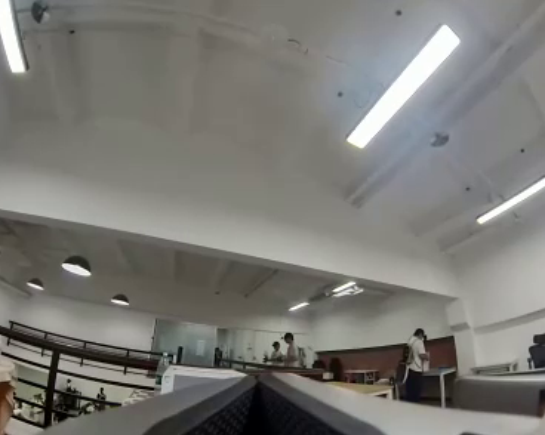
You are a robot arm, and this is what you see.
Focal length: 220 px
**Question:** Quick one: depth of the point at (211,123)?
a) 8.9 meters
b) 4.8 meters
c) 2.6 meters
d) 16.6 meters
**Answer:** c) 2.6 meters

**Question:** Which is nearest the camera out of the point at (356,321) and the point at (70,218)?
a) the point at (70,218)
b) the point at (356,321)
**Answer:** a) the point at (70,218)

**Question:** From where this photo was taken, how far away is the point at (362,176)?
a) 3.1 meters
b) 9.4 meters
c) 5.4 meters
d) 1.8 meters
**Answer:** a) 3.1 meters

